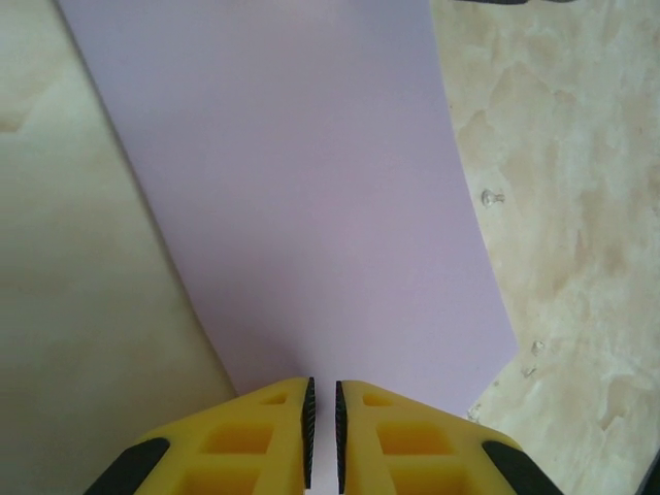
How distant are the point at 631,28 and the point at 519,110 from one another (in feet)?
0.407

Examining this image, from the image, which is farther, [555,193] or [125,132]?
[555,193]

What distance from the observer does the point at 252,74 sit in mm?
92

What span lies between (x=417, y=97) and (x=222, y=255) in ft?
0.252

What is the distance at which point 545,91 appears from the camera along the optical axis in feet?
0.544

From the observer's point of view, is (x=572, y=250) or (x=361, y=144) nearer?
(x=361, y=144)

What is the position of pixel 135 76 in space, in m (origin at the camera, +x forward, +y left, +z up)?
(0.078, 0.036, 0.034)

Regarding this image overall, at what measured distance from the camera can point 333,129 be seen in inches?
4.12

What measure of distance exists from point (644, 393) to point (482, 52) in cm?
23.9

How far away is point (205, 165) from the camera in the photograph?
3.41 inches

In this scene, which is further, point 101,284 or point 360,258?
point 360,258

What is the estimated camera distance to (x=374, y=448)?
0.062m

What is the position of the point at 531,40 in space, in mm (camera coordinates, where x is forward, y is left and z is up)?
(159, -82, 83)

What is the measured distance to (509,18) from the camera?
0.149 m

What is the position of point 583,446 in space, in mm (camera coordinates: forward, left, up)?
(201, -131, -98)

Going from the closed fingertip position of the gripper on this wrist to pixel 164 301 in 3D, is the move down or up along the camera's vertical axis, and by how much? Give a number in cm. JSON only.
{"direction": "up", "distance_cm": 2.4}

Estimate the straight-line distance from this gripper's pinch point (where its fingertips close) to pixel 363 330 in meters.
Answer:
0.025

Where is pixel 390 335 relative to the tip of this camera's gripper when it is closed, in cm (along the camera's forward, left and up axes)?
(2.6, -1.9, 0.9)

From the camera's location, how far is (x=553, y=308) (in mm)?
177

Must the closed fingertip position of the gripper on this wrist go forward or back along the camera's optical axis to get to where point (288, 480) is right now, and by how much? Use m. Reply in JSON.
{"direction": "back", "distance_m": 0.038}

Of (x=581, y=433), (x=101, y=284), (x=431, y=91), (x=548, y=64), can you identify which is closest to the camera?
(x=101, y=284)

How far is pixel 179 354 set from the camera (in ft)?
0.280

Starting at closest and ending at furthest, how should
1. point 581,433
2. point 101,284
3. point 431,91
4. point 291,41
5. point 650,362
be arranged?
point 101,284 < point 291,41 < point 431,91 < point 581,433 < point 650,362

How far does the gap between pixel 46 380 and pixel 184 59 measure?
6.7cm

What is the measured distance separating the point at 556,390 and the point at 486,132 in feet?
0.400

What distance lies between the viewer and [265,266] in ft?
0.314

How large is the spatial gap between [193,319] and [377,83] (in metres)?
0.080
